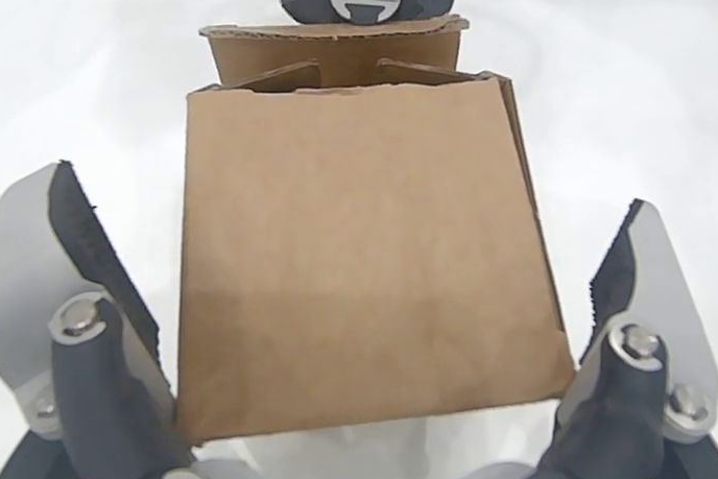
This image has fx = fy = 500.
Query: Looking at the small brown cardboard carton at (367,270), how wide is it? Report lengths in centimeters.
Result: About 8.0 centimeters
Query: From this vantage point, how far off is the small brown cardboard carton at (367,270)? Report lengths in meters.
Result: About 0.106 meters
